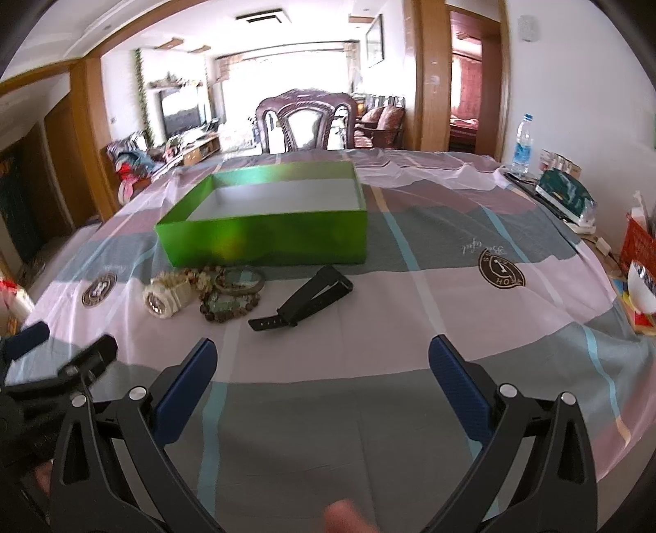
Depth reading at the surface at <217, 123>? A rough figure will do. Spell it out.
Answer: four thousand five hundred eighty-five millimetres
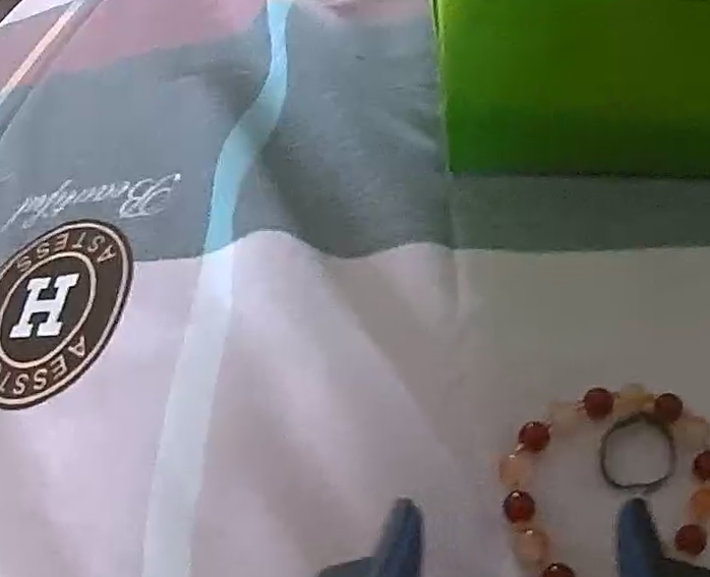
Depth reading at the surface at <161, 219>? A rough figure will do. Spell it out.
Answer: two hundred thirty-one millimetres
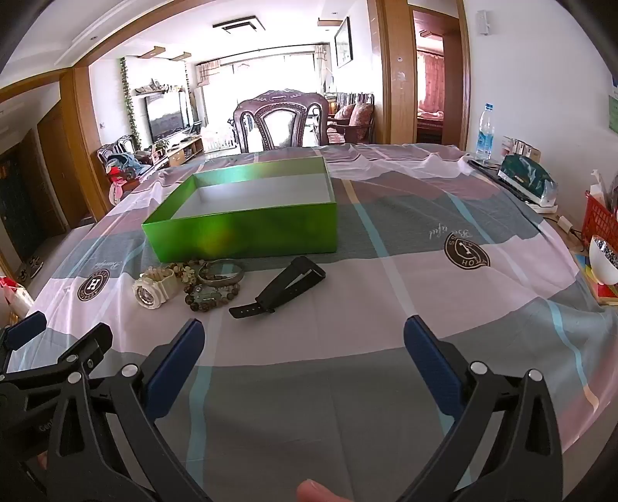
Depth reading at the surface at <474, 218>? A rough figure will do. Spell it out.
Answer: three hundred fifty-six millimetres
